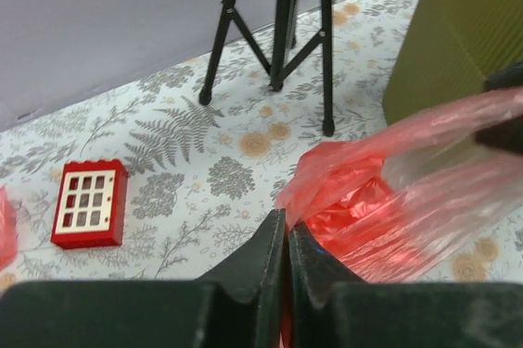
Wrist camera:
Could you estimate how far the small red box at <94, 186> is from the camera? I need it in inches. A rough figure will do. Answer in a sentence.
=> The small red box at <94, 186> appears at a camera distance of 16 in.
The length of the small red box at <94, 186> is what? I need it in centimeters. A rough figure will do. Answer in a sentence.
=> At its longest, the small red box at <94, 186> measures roughly 10 cm.
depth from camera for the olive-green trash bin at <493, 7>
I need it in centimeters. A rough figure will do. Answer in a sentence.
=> The olive-green trash bin at <493, 7> appears at a camera distance of 29 cm.
